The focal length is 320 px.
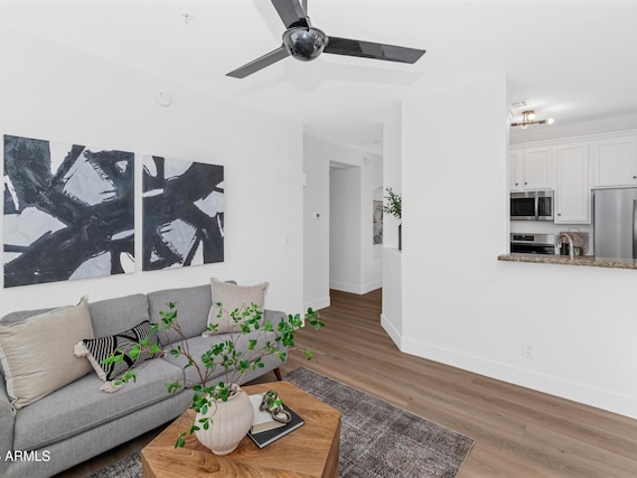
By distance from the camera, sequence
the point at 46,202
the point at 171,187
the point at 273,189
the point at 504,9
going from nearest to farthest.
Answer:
the point at 504,9 < the point at 46,202 < the point at 171,187 < the point at 273,189

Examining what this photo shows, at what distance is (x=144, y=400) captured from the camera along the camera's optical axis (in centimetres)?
191

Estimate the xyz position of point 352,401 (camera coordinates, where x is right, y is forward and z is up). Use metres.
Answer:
(0.26, 2.46, -1.25)

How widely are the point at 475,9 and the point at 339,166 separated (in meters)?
3.91

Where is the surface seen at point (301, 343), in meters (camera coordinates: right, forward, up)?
(-0.19, 3.67, -1.19)

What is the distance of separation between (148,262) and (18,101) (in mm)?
1378

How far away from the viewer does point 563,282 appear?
8.15 feet

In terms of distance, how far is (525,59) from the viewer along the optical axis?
2464mm

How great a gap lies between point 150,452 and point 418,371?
232cm

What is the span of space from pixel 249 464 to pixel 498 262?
98.4 inches

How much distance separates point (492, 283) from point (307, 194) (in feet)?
9.32

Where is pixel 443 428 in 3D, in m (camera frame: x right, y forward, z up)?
(0.84, 2.12, -1.26)

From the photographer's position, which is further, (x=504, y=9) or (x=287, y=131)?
(x=287, y=131)

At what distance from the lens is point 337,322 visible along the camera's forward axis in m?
4.34

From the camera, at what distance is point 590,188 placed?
4075mm

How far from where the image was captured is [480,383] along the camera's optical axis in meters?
2.71

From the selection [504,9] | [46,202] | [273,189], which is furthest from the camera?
[273,189]

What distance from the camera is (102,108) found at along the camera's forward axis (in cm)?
255

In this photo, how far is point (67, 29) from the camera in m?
2.21

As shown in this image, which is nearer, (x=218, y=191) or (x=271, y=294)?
(x=218, y=191)

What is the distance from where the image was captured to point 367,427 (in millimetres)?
2145

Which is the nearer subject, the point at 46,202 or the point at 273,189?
the point at 46,202

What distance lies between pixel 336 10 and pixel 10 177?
2325 mm
